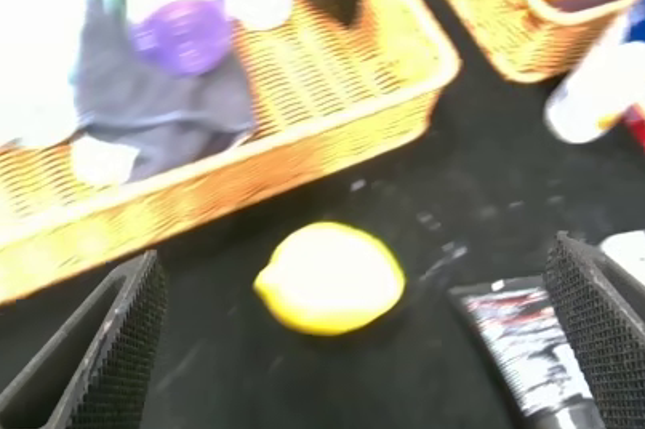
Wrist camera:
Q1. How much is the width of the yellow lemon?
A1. I'd put it at 77 mm.

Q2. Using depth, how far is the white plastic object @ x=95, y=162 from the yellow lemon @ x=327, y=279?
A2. Close to 169 mm.

